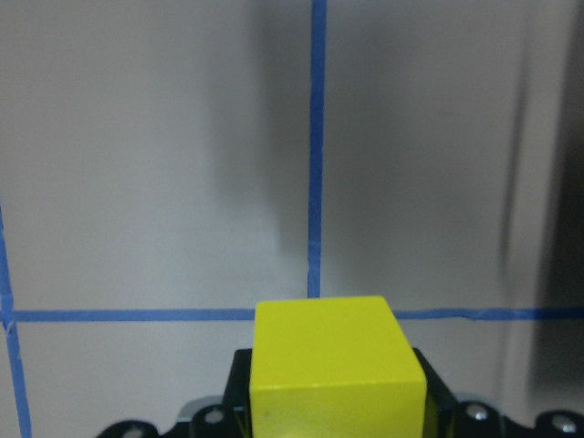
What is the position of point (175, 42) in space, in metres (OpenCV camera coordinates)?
(-0.083, -0.125, 0.295)

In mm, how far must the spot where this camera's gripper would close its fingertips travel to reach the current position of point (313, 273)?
168

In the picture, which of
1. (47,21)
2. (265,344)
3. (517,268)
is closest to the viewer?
(265,344)

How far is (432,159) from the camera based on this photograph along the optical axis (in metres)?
0.313

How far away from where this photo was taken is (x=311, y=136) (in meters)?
0.309

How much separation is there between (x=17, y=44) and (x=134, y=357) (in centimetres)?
24.6

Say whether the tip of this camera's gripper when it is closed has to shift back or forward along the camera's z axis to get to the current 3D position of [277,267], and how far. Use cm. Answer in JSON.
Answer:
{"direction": "forward", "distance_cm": 16.6}

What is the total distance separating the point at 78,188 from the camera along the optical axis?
313 mm

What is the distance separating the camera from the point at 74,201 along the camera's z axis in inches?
12.41

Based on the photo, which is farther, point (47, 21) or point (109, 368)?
point (109, 368)

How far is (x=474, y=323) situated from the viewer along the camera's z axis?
13.29 inches

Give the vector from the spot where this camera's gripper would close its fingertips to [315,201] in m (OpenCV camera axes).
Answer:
(0.003, -0.072, 0.157)

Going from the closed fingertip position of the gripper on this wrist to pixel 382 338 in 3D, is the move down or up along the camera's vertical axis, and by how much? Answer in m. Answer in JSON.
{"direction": "up", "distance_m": 0.018}

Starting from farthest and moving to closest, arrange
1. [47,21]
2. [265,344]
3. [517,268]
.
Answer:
[517,268] → [47,21] → [265,344]

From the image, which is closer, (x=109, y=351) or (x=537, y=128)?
(x=537, y=128)

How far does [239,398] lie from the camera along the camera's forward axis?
4.84 inches

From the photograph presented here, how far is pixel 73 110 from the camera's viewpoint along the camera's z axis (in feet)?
0.994

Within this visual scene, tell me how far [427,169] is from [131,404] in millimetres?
301

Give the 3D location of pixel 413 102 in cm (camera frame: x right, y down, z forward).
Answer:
(8.6, -8.5, 30.5)

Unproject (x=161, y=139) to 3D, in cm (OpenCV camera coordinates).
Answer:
(-9.7, -5.9, 30.8)

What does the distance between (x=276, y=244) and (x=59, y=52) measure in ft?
0.671

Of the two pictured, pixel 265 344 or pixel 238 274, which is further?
pixel 238 274

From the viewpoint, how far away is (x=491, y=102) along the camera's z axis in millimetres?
306

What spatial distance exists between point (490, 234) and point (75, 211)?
31.5 centimetres

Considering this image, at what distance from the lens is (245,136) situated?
0.308 meters

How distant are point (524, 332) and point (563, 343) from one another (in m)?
0.035
